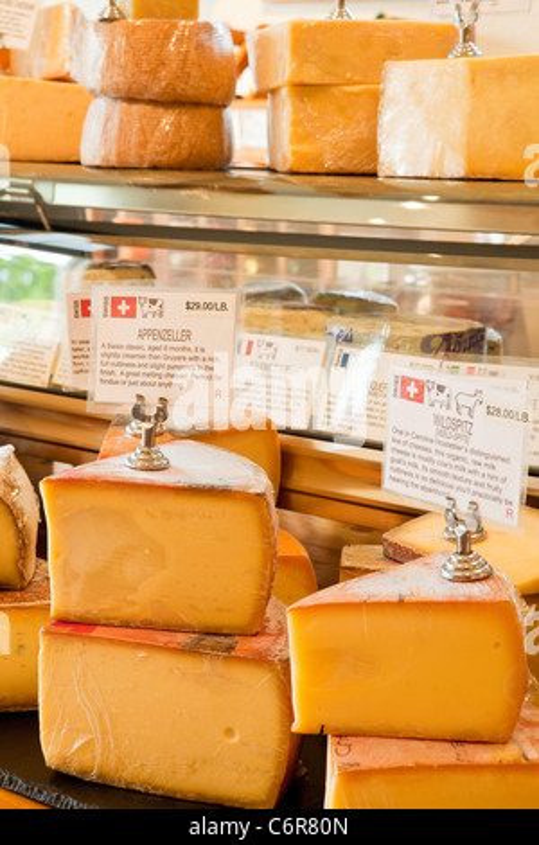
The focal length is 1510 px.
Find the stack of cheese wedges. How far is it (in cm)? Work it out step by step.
Location: (166, 628)
Edges: (115, 426), (184, 797)
Apparent size = sqrt((184 - 115)^2 + (797 - 426)^2) = 377 px
True size ≈ 25.0 cm
Depth = focal length * true size / apparent size = 1510 * 25.0 / 377 = 100.1 cm
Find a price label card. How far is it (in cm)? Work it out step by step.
Location: (459, 441)
Edges: (388, 398), (523, 484)
Apparent size = sqrt((523 - 388)^2 + (484 - 398)^2) = 160 px
True size ≈ 10.8 cm
Depth = focal length * true size / apparent size = 1510 * 10.8 / 160 = 101.9 cm
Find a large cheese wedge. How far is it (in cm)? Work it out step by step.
Location: (171, 711)
Edges: (40, 691), (297, 738)
Apparent size = sqrt((297 - 40)^2 + (738 - 691)^2) = 261 px
True size ≈ 17.4 cm
Depth = focal length * true size / apparent size = 1510 * 17.4 / 261 = 100.7 cm
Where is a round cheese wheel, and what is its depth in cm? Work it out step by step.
Location: (157, 60)
Edges: (74, 54), (234, 67)
Apparent size = sqrt((234 - 74)^2 + (67 - 54)^2) = 161 px
True size ≈ 12.1 cm
Depth = focal length * true size / apparent size = 1510 * 12.1 / 161 = 113.5 cm
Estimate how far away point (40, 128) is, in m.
1.313
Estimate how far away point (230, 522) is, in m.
0.991
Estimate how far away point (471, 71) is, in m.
1.006
